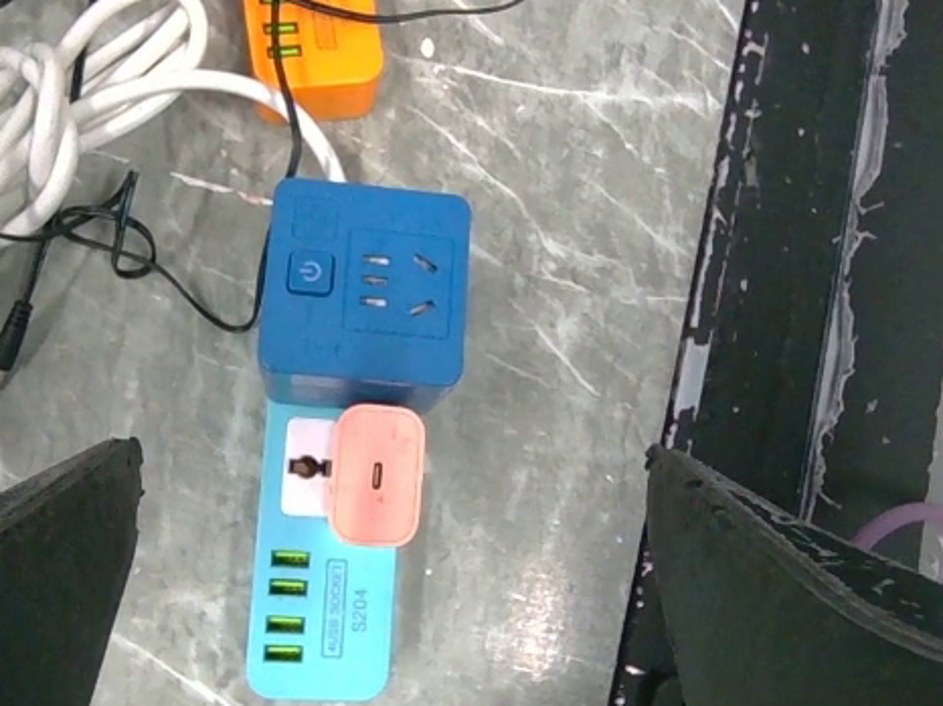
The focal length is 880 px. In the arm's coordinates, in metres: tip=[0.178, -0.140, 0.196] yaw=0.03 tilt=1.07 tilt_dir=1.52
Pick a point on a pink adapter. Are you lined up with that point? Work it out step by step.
Pink adapter: at (377, 474)
Where the gripper would land if lowered straight down: (353, 483)
Error right in the image ≈ 0.007 m
Error up in the image ≈ 0.003 m
Image right, in the arm's axes = (cos(yaw), sin(yaw)) = (cos(0.03), sin(0.03)) = (1.000, 0.030)
Image up, in the arm's axes = (-sin(yaw), cos(yaw)) = (-0.030, 1.000)
Move = error right × image right + error up × image up = 0.007 × (1.000, 0.030) + 0.003 × (-0.030, 1.000) = (0.007, 0.003) m
Goal = tip + move = (0.178, -0.140) + (0.007, 0.003) = (0.185, -0.137) m
Distance to move = √(0.007² + 0.003²) = 0.008 m
Lined up (within 0.02 m)? 0.008 < 0.02, so yes
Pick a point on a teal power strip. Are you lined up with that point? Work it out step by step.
Teal power strip: at (324, 628)
Where the gripper would land if lowered straight down: (353, 483)
Error right in the image ≈ -0.006 m
Error up in the image ≈ -0.048 m
Image right, in the arm's axes = (cos(yaw), sin(yaw)) = (cos(0.03), sin(0.03)) = (1.000, 0.030)
Image up, in the arm's axes = (-sin(yaw), cos(yaw)) = (-0.030, 1.000)
Move = error right × image right + error up × image up = -0.006 × (1.000, 0.030) + (-0.048) × (-0.030, 1.000) = (-0.005, -0.048) m
Goal = tip + move = (0.178, -0.140) + (-0.005, -0.048) = (0.173, -0.188) m
Distance to move = √((-0.005)² + (-0.048)²) = 0.048 m
Lined up (within 0.02 m)? 0.048 ≥ 0.02, so no
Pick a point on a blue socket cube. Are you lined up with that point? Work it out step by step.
Blue socket cube: at (363, 296)
Where the gripper would land if lowered straight down: (353, 483)
Error right in the image ≈ 0.001 m
Error up in the image ≈ 0.053 m
Image right, in the arm's axes = (cos(yaw), sin(yaw)) = (cos(0.03), sin(0.03)) = (1.000, 0.030)
Image up, in the arm's axes = (-sin(yaw), cos(yaw)) = (-0.030, 1.000)
Move = error right × image right + error up × image up = 0.001 × (1.000, 0.030) + 0.053 × (-0.030, 1.000) = (-0.001, 0.053) m
Goal = tip + move = (0.178, -0.140) + (-0.001, 0.053) = (0.177, -0.087) m
Distance to move = √((-0.001)² + 0.053²) = 0.053 m
Lined up (within 0.02 m)? 0.053 ≥ 0.02, so no
